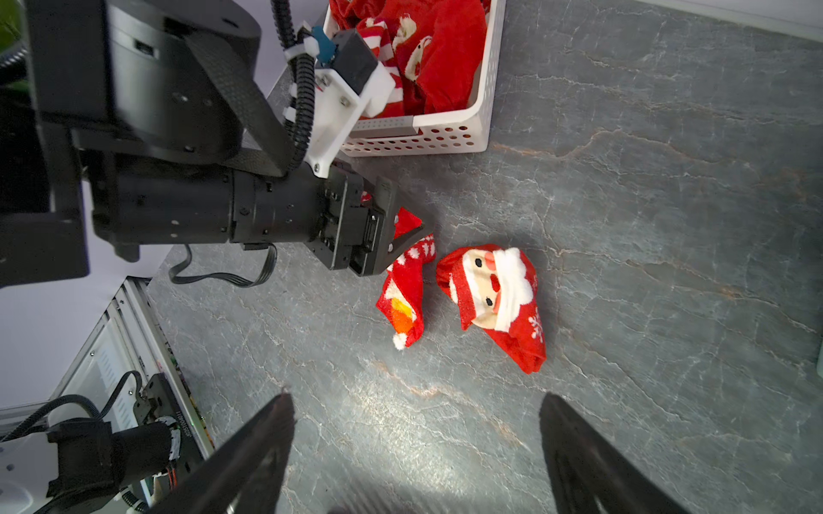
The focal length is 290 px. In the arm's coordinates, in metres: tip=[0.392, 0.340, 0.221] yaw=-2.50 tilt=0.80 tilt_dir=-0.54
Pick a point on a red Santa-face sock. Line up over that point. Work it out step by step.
Red Santa-face sock: pixel (487, 277)
Going straight down, the gripper lands at: (491, 361)
Offset right in the picture ≈ 0.005 m
Offset up in the picture ≈ 0.071 m
Picture right, in the arm's axes = (cos(yaw), sin(yaw)) = (cos(-2.50), sin(-2.50)) = (-0.801, -0.598)
Picture up, in the arm's axes = (-sin(yaw), cos(yaw)) = (0.598, -0.801)
Move = offset right × picture right + offset up × picture up = 0.005 × (-0.801, -0.598) + 0.071 × (0.598, -0.801) = (0.038, -0.060) m
Goal = tip + move = (0.392, 0.340) + (0.038, -0.060) = (0.430, 0.280) m
Length of the move = √(0.038² + (-0.060)²) = 0.071 m
Lined up already (within 0.02 m)? 0.071 ≥ 0.02, so no
